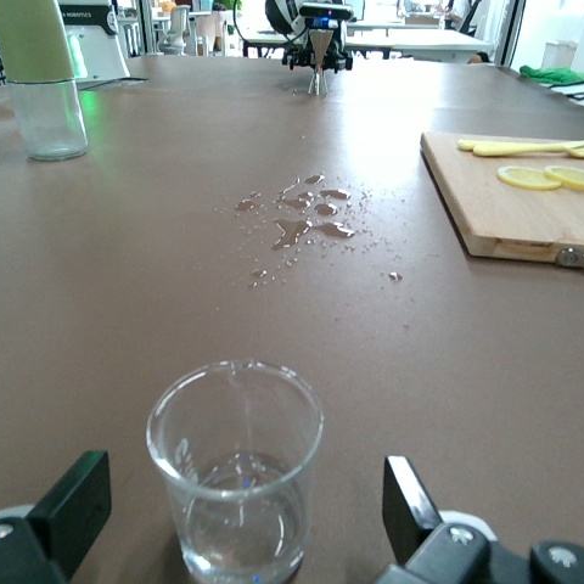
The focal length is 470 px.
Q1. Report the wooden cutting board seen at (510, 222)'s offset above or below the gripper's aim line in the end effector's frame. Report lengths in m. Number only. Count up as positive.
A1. 0.092

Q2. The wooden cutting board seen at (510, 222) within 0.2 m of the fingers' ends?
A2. No.

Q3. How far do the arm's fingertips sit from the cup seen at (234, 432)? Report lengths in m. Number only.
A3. 0.028

